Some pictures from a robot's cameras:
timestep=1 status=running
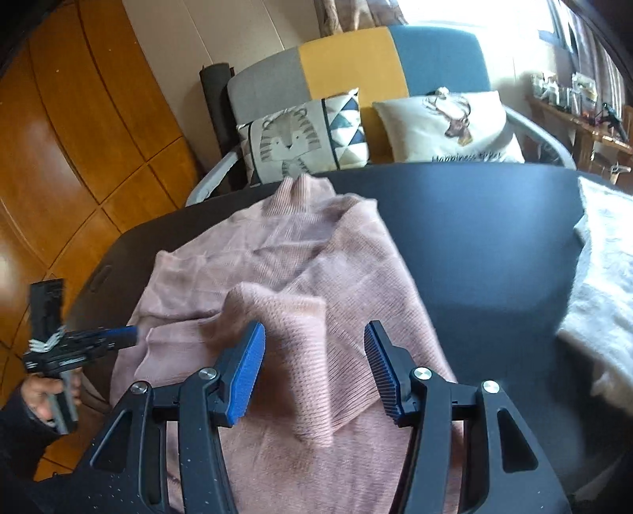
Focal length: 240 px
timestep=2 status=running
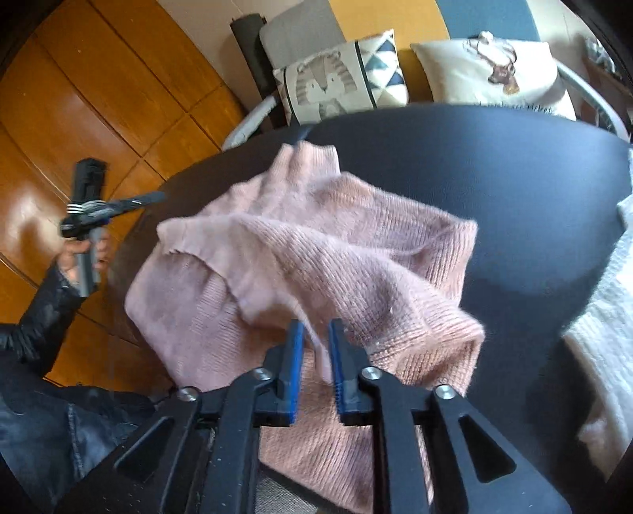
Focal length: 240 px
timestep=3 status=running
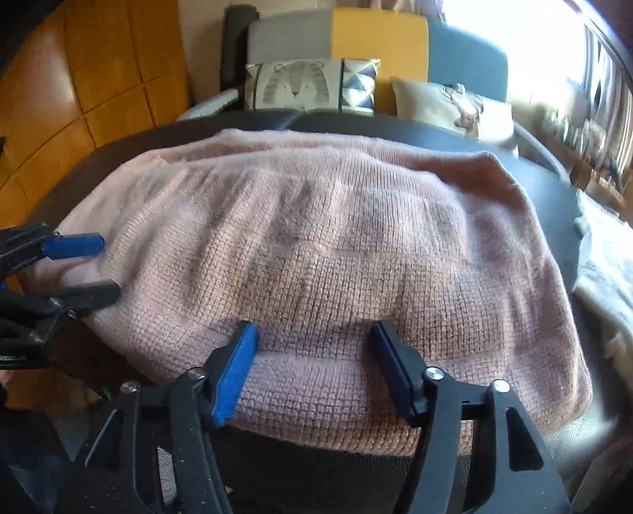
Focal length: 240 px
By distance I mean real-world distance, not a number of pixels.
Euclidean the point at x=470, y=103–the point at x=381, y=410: 95.4 centimetres
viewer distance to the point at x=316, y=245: 13.4 centimetres
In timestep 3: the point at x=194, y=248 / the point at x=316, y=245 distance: 7.3 centimetres
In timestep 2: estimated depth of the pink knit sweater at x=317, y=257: 17.1 centimetres
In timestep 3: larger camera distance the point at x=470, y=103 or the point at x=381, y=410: The point at x=470, y=103
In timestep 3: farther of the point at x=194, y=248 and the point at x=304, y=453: The point at x=194, y=248
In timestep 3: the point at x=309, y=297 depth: 12.0 centimetres
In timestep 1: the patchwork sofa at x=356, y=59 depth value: 66.0 centimetres
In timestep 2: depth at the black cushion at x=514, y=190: 18.0 centimetres
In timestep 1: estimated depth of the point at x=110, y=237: 81.6 centimetres
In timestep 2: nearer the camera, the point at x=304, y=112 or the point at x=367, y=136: The point at x=367, y=136
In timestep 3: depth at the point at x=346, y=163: 17.7 centimetres
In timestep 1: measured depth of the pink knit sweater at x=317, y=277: 25.2 centimetres
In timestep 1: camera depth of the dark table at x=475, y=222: 27.3 centimetres
